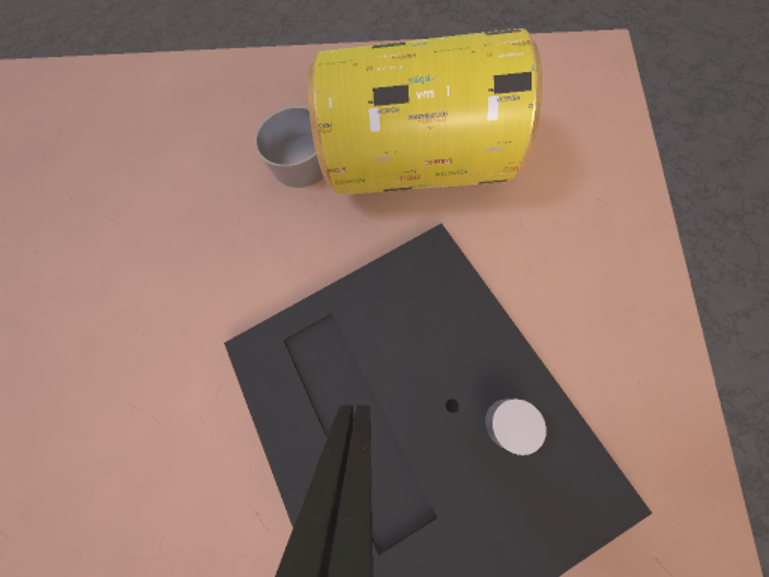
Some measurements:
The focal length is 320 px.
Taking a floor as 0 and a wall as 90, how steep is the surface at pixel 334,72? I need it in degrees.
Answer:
6
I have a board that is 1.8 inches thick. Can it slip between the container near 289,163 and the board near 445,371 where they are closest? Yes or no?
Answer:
Yes.
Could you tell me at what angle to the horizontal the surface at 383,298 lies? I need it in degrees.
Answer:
0
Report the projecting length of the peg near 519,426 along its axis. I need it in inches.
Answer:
0.6
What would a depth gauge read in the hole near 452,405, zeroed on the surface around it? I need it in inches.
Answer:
0.3
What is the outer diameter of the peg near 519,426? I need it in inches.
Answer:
0.9
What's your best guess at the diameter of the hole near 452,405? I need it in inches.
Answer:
0.3
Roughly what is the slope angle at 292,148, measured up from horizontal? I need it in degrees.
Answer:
0
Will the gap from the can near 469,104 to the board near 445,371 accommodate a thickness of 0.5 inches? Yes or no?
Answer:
Yes.
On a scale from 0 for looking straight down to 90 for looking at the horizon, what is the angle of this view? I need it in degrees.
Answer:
20
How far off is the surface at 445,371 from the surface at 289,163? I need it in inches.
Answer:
6.9
